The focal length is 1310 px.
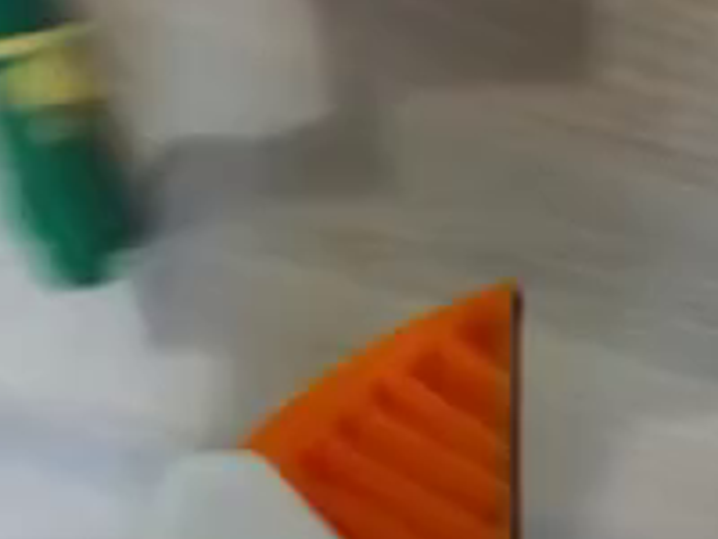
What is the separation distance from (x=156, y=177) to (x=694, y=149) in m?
0.12

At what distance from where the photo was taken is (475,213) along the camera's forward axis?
0.979 ft

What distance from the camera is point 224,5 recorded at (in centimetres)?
28.4

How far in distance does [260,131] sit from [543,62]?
6.5cm

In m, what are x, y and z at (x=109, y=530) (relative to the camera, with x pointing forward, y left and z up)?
(0.303, 0.056, -0.060)

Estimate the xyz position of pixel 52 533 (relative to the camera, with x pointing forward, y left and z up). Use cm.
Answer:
(30.2, 6.9, -6.0)

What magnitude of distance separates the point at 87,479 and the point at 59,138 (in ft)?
0.26

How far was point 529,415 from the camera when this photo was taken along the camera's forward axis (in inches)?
12.20

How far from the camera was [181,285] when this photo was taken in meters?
0.29

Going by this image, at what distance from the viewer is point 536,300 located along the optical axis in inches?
11.95

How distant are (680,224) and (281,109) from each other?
9.6cm

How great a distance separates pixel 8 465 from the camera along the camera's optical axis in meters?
0.30

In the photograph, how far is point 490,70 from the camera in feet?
0.96

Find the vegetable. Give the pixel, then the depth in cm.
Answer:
[8,44], 26.0 cm

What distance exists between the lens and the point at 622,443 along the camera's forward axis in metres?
0.31
